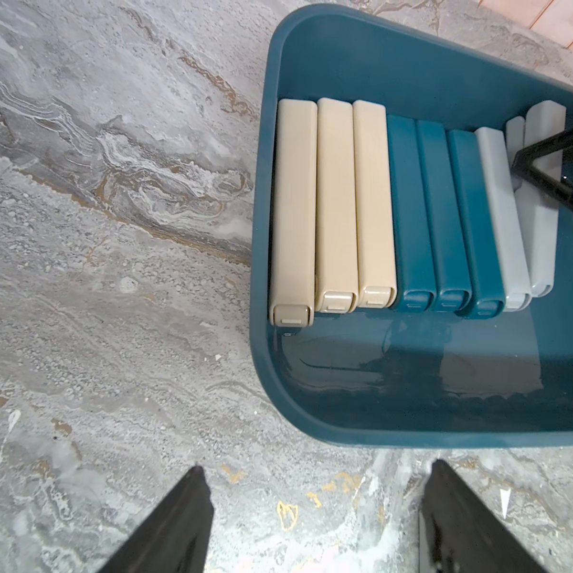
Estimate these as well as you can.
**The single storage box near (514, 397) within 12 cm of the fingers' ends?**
no

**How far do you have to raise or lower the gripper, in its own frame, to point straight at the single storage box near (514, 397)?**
down: 9.9 cm

